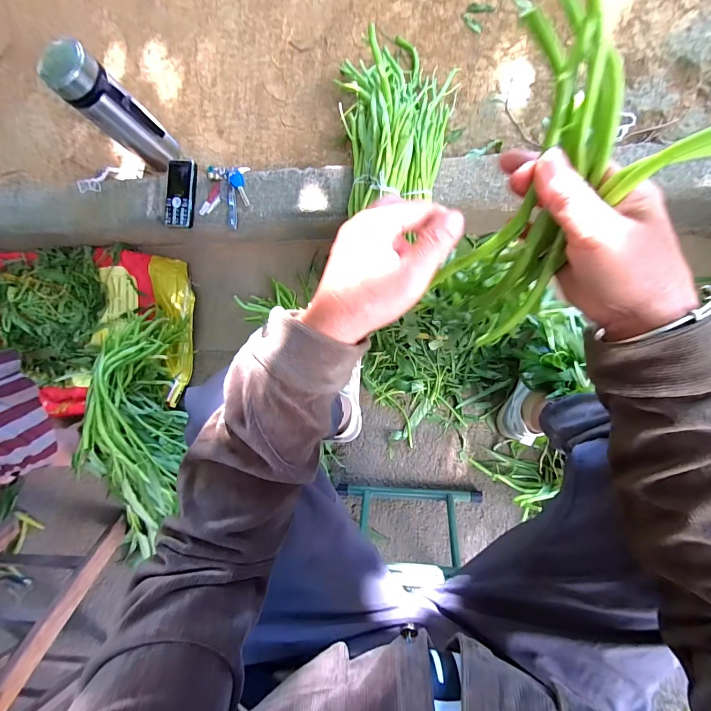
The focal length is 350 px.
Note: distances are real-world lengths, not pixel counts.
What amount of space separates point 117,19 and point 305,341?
3.567 feet

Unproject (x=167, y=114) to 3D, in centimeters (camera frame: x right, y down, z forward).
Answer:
(-41.5, -53.3, 77.7)

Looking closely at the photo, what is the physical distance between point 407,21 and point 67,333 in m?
1.006

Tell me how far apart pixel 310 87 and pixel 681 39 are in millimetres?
664

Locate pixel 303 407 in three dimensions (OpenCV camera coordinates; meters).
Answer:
(-0.036, 0.036, 0.239)

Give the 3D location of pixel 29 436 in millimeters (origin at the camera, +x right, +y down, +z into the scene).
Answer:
(-578, 144, 624)

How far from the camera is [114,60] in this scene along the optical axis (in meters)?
0.796

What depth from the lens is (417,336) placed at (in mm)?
717

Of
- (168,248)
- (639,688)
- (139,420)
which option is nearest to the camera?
(639,688)

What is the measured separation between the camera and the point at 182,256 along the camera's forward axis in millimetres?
861

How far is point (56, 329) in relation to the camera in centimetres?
83.1

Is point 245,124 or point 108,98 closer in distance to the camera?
point 108,98

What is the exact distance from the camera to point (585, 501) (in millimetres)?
309

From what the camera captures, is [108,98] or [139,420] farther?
[139,420]

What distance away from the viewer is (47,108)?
2.725 ft

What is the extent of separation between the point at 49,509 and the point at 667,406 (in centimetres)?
128.3

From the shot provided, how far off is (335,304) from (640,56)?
82.3 centimetres

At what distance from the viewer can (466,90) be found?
0.672m

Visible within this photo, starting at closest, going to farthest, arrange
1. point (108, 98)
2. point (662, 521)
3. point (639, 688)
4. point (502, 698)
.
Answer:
1. point (502, 698)
2. point (662, 521)
3. point (639, 688)
4. point (108, 98)

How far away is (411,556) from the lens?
756 mm

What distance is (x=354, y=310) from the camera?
0.222 m

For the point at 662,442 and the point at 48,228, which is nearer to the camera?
the point at 662,442

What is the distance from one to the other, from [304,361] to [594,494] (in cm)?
27.3
